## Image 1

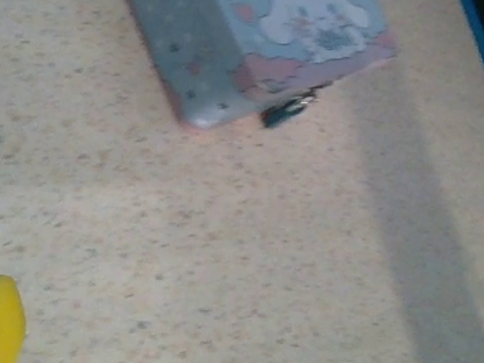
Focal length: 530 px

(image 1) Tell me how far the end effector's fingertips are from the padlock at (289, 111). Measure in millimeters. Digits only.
284
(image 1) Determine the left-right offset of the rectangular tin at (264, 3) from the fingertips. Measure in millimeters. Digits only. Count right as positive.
-5
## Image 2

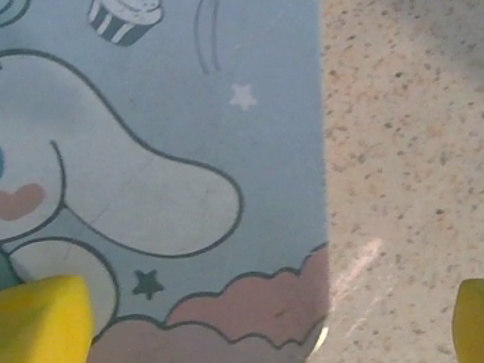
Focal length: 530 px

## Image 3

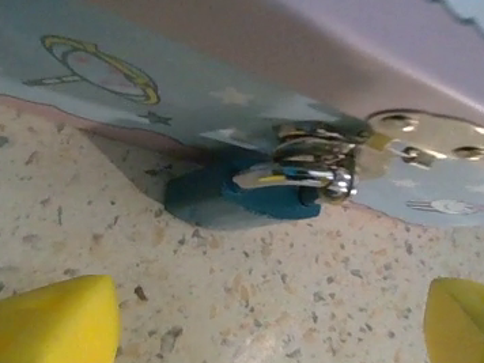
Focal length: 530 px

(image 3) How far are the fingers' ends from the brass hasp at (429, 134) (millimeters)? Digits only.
42
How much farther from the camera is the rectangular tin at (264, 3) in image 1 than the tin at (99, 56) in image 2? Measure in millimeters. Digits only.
215
